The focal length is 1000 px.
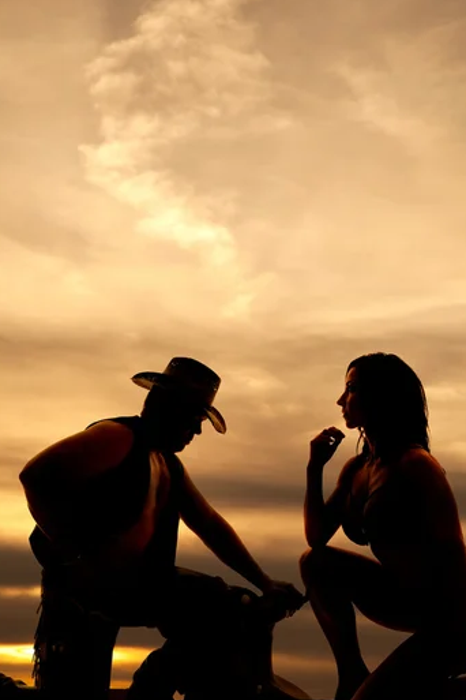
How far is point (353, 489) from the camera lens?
655 centimetres

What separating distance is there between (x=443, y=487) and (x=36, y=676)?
8.70ft

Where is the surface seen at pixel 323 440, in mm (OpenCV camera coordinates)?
(585, 581, 6452)

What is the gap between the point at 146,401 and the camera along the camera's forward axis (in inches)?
250

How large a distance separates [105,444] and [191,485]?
3.56ft

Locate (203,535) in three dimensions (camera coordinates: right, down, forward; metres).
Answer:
(-0.20, 1.25, 6.75)

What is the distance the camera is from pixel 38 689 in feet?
18.3

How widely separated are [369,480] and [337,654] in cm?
112

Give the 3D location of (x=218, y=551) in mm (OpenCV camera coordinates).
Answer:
(-97, 1362, 6735)

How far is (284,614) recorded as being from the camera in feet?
19.9

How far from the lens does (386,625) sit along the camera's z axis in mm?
6258

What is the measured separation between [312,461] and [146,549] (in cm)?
119

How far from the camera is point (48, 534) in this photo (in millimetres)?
5672

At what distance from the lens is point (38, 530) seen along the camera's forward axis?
5949mm

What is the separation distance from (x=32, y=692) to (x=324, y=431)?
7.90 ft

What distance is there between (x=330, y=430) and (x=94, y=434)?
1594 millimetres

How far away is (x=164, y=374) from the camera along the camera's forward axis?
6359 millimetres

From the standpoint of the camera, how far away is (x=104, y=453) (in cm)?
583
